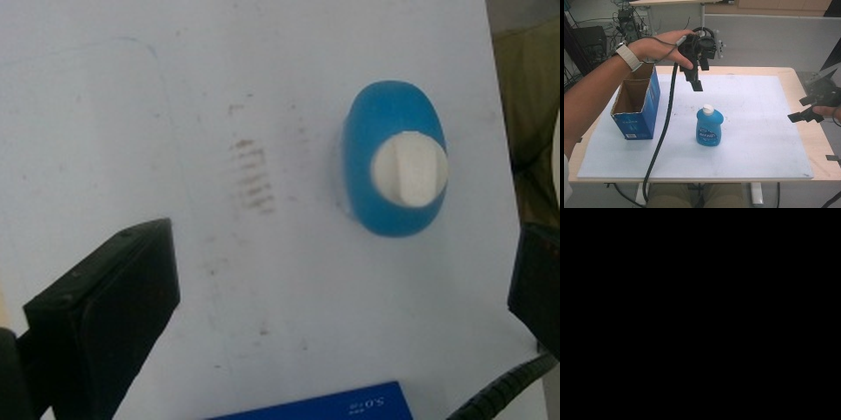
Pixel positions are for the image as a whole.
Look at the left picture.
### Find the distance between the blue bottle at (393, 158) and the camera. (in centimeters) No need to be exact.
About 16 cm from the camera.

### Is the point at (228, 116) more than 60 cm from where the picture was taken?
No

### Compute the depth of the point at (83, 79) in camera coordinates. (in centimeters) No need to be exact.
36 cm.

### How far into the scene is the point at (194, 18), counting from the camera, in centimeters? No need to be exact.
It's roughly 35 cm from the lens.

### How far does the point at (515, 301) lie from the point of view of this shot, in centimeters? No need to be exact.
Close to 9 cm.

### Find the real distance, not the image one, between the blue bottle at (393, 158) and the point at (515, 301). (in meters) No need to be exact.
Straight line: 0.08 m.

